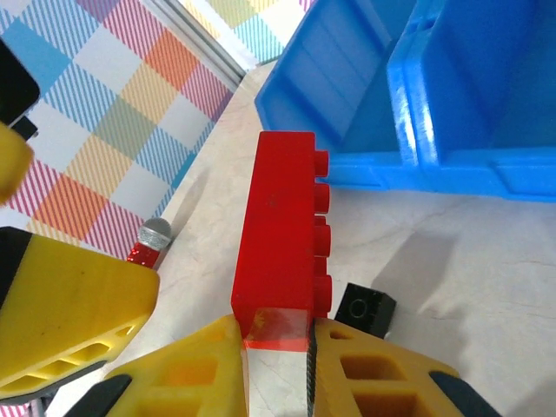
How long is the red brick at (282, 230) please (mm)?
close to 69 millimetres
How much is the width of the red brick at (282, 230) (mm)?
Close to 26 millimetres.
Is the red brick at (282, 230) nearer to the camera than the bin at (407, 113), or the other way round?
The red brick, by the look of it.
